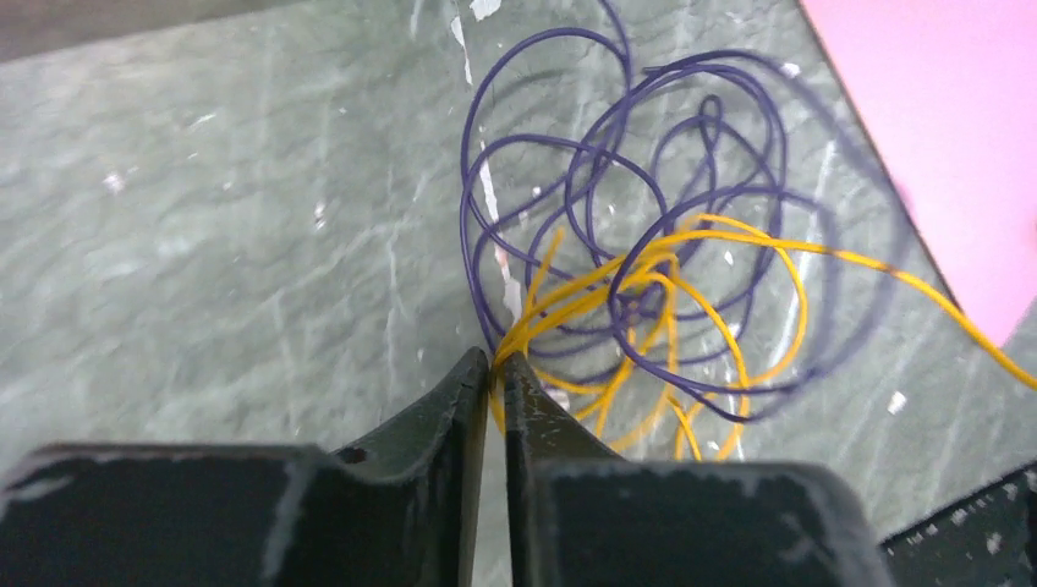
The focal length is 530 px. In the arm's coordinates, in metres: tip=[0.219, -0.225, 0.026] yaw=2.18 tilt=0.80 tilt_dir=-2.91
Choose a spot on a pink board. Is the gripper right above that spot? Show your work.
Pink board: pixel (934, 60)
Where the gripper would land: (477, 344)
Offset right in the image ≈ 0.184 m
Offset up in the image ≈ 0.102 m
Image right, in the arm's axes = (cos(yaw), sin(yaw)) = (cos(2.18), sin(2.18)) = (-0.572, 0.820)
Image up, in the arm's axes = (-sin(yaw), cos(yaw)) = (-0.820, -0.572)
Move = offset right * image right + offset up * image up = 0.184 * (-0.572, 0.820) + 0.102 * (-0.820, -0.572) = (-0.189, 0.093) m
Goal = tip + move = (0.219, -0.225) + (-0.189, 0.093) = (0.030, -0.132) m
Length of the move = sqrt((-0.189)^2 + 0.093^2) = 0.211 m
Lined up (within 0.02 m)? 0.211 >= 0.02, so no
